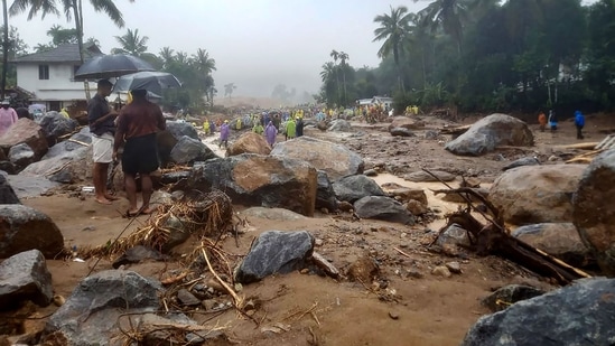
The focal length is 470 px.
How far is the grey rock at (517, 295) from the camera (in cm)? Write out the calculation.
Edge pixels: (489, 309), (541, 289)
Real size ≈ 32.7 cm
Size in pixels = √((541 − 489)² + (309 − 289)²) = 56 px
Depth = focal length × real size / size in pixels = 470 × 32.7 / 56 = 274.4 cm
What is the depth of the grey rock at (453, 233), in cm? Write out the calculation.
Edge pixels: (436, 242), (470, 242)
Real size ≈ 30.1 cm
Size in pixels = 470 − 436 = 34 px
Depth = focal length × real size / size in pixels = 470 × 30.1 / 34 = 416.1 cm
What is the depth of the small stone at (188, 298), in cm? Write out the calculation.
Edge pixels: (178, 290), (198, 305)
Real size ≈ 14.8 cm
Size in pixels = √((198 − 178)² + (305 − 290)²) = 25 px
Depth = focal length × real size / size in pixels = 470 × 14.8 / 25 = 278.2 cm
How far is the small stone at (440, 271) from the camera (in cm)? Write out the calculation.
Edge pixels: (432, 269), (451, 274)
Real size ≈ 14.2 cm
Size in pixels = √((451 − 432)² + (274 − 269)²) = 20 px
Depth = focal length × real size / size in pixels = 470 × 14.2 / 20 = 333.7 cm
